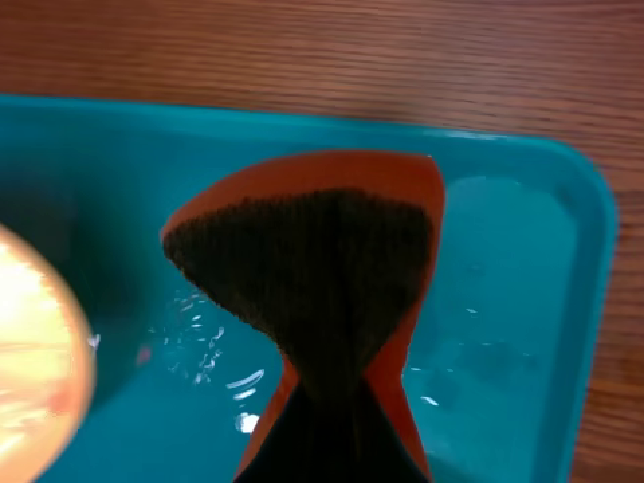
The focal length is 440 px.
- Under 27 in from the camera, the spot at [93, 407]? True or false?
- True
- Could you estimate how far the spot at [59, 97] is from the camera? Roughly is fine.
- 11 in
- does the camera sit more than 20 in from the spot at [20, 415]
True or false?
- False
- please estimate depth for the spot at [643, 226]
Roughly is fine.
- 9 in
